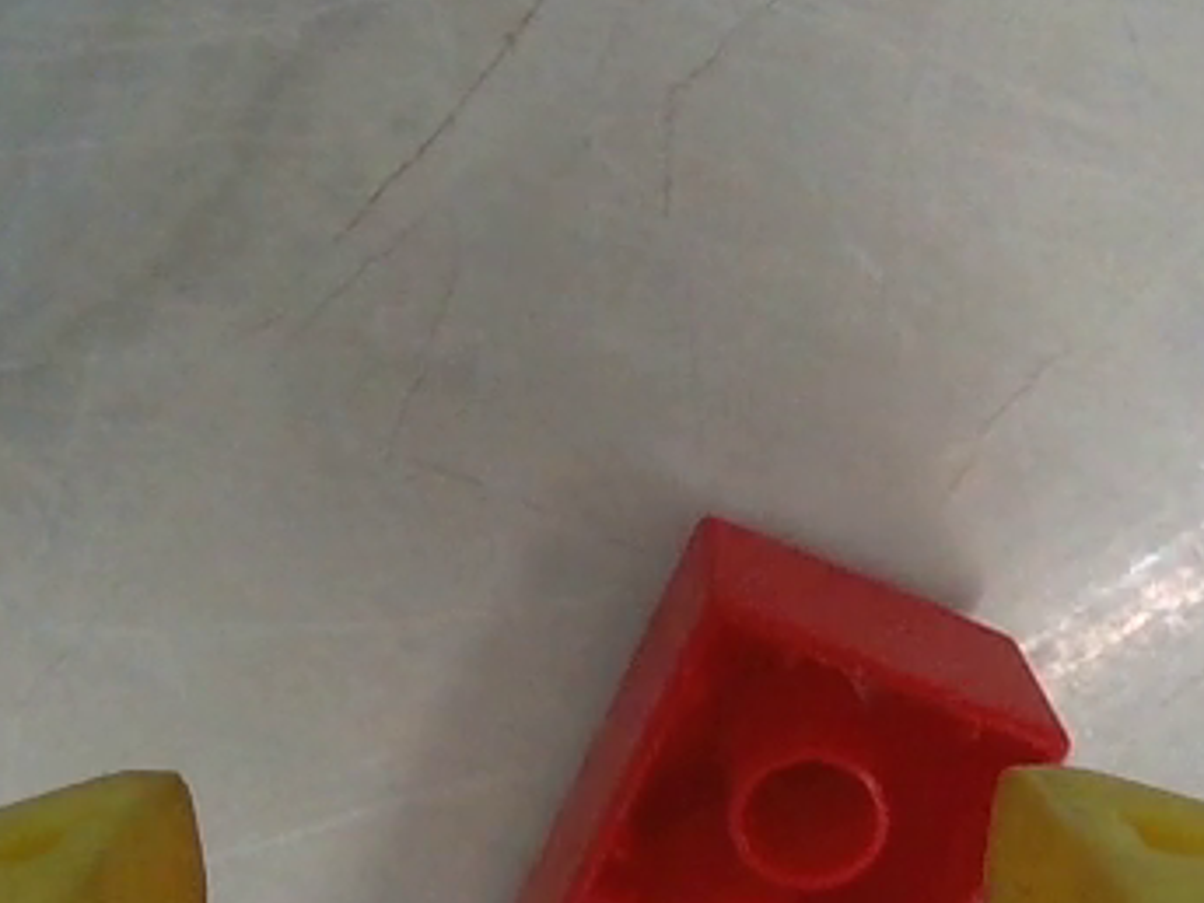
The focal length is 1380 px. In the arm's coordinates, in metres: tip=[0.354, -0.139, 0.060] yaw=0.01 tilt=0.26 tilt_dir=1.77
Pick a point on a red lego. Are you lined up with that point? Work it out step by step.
Red lego: pixel (750, 897)
Spot straight below the gripper: (608, 607)
Error right in the image: about 0.013 m
Error up in the image: about -0.017 m
Image right, in the arm's axes = (cos(yaw), sin(yaw)) = (cos(0.01), sin(0.01)) = (1.000, 0.010)
Image up, in the arm's axes = (-sin(yaw), cos(yaw)) = (-0.010, 1.000)
Move = error right * image right + error up * image up = 0.013 * (1.000, 0.010) + (-0.017) * (-0.010, 1.000) = (0.013, -0.017) m
New position = tip + move = (0.354, -0.139) + (0.013, -0.017) = (0.367, -0.156) m
Length of the move = sqrt(0.013^2 + (-0.017)^2) = 0.021 m
Lined up (within 0.02 m)? 0.021 >= 0.02, so no
